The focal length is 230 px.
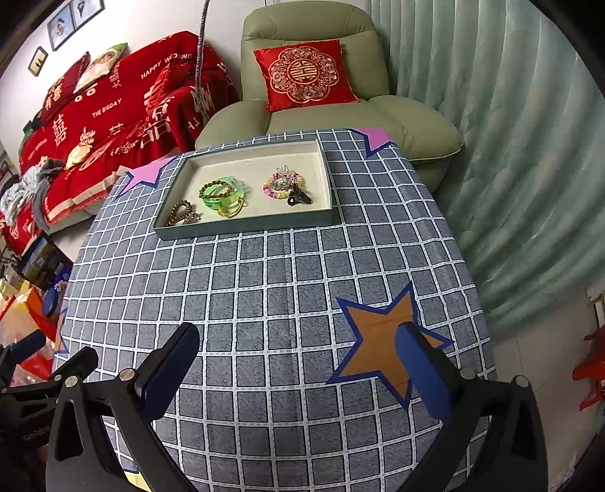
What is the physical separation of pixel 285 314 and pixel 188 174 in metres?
0.368

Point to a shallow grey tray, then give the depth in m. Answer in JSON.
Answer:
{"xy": [246, 229], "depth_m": 0.339}

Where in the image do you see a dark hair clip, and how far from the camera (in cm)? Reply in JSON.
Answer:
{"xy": [299, 199], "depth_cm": 35.3}

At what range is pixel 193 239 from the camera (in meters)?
0.347

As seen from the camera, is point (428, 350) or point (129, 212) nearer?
point (428, 350)

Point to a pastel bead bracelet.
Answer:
(282,186)

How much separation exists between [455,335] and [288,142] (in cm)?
43.8

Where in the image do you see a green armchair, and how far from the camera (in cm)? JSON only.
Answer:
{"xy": [309, 118], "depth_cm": 76.0}

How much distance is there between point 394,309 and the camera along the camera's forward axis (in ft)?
0.863

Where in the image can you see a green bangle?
(224, 204)

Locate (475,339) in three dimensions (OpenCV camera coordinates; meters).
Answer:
(0.232, 0.104, 0.221)

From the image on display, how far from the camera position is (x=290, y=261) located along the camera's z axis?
1.016 feet

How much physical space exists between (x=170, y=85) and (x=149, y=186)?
29.01 inches

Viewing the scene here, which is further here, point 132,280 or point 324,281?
point 132,280

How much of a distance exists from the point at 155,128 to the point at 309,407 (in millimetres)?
1035

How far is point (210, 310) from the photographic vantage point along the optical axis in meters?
0.280

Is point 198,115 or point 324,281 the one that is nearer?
point 324,281

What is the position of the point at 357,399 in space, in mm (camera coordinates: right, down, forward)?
(65, 150, 211)

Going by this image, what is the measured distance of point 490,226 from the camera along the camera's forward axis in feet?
1.935

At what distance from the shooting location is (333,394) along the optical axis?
8.54 inches

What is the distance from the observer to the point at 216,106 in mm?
1035

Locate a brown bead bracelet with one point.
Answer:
(182, 214)

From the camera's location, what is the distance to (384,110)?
2.497 feet
